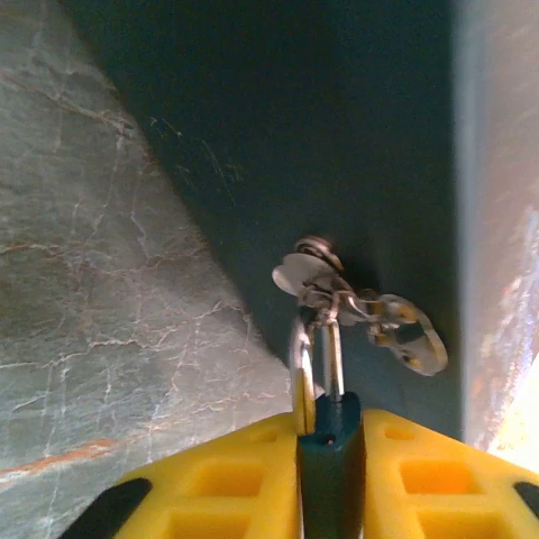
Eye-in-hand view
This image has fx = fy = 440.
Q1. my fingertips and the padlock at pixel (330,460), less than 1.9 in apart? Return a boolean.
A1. True

